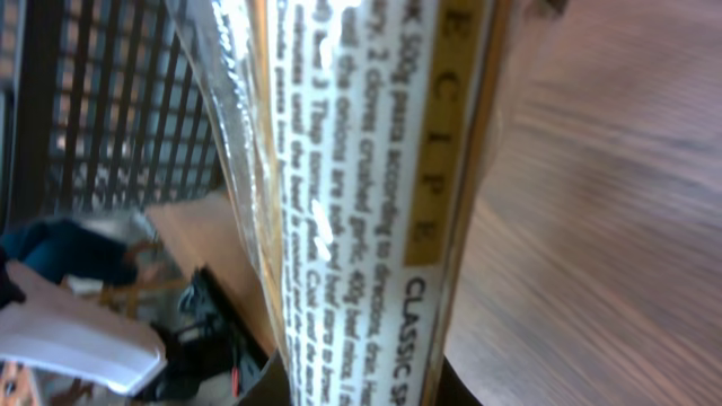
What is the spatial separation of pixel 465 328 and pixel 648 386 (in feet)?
0.466

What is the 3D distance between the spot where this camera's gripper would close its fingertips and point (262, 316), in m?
0.482

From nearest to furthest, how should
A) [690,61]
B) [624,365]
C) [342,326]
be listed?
1. [342,326]
2. [690,61]
3. [624,365]

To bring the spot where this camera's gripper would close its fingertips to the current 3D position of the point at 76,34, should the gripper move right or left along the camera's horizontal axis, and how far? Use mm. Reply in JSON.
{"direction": "left", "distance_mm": 276}

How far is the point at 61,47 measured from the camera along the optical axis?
1.148 feet

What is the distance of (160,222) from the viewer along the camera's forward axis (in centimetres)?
72.2

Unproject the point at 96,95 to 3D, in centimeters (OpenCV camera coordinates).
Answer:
(-28.1, -11.4, 39.0)

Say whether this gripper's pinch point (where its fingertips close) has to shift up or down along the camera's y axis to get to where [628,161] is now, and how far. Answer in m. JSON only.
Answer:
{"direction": "up", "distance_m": 0.065}

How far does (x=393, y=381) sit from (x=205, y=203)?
0.624 meters

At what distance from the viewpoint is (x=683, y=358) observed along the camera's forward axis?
26.3 cm

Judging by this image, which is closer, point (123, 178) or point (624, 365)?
point (624, 365)

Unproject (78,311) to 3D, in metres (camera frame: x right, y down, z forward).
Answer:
(-0.276, 0.109, 0.358)

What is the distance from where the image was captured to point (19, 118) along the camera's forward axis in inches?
13.53

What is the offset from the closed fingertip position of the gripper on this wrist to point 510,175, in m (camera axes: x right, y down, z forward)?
(0.140, -0.058, 0.238)

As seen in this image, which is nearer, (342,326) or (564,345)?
(342,326)

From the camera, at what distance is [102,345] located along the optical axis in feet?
1.245

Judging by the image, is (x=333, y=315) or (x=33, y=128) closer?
(x=333, y=315)

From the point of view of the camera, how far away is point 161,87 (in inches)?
17.45

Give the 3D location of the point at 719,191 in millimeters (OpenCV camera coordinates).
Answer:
(251, -7, 252)

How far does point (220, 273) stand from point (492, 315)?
0.435m

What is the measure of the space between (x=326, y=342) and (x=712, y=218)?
1.045ft

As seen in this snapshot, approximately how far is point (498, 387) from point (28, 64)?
0.527m

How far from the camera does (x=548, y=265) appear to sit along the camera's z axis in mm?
315

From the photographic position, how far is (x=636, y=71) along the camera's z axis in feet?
0.914

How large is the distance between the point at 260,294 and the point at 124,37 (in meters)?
0.364

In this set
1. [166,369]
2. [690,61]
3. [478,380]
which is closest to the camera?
[690,61]

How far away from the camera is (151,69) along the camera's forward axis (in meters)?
0.425
